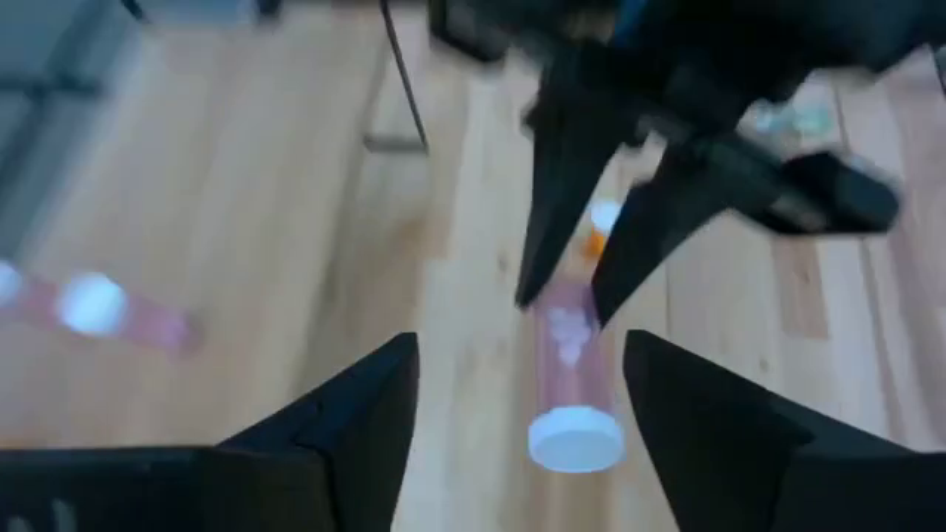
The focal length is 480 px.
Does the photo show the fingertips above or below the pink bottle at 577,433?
Above

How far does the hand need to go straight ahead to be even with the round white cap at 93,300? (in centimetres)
11 centimetres

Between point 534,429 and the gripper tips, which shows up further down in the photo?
Point 534,429

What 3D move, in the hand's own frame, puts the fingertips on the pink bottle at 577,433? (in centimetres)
Right: 2 centimetres, down: 3 centimetres and forward: 1 centimetre

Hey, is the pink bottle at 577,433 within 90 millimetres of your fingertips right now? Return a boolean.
True

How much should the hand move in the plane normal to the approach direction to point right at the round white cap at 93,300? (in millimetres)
Left: 190 millimetres and down: 34 millimetres

